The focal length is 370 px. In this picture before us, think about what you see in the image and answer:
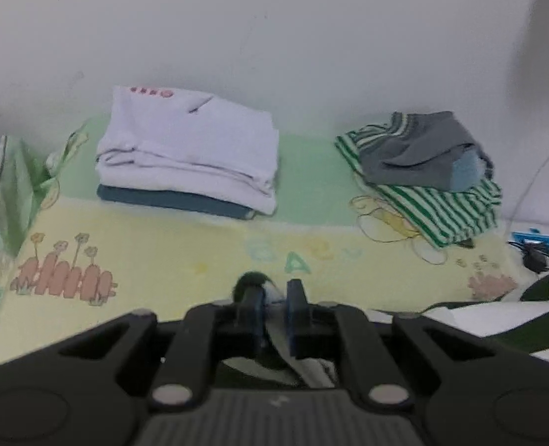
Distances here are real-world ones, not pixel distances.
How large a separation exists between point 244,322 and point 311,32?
579 mm

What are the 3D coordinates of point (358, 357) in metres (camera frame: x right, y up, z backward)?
(0.017, -0.028, -0.073)

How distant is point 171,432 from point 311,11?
617 mm

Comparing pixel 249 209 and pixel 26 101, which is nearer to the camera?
pixel 249 209

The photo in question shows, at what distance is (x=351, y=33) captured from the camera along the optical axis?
566 mm

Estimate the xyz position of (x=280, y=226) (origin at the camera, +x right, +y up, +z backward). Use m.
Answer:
(0.008, -0.006, -0.521)

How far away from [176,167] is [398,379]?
431mm

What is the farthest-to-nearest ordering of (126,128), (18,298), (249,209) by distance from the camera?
(249,209)
(126,128)
(18,298)

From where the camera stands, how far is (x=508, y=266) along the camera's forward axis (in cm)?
57.3

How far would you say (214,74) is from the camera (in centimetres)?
59.5

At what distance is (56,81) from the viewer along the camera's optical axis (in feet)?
1.809

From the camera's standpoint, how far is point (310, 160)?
65.9cm

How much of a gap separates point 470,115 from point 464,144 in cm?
19.5

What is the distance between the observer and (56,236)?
1.333 ft

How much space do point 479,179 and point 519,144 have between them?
0.328 meters

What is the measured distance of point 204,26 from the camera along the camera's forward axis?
532mm

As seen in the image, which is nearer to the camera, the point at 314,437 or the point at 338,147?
the point at 314,437

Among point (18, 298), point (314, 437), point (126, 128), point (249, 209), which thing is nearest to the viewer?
point (314, 437)

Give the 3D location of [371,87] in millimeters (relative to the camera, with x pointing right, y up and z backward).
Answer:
(181, 253, -643)

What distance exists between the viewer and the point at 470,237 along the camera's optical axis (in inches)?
23.23

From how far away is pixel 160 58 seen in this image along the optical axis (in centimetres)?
55.9

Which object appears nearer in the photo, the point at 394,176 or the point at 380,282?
the point at 380,282

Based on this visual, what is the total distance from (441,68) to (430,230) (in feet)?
1.066
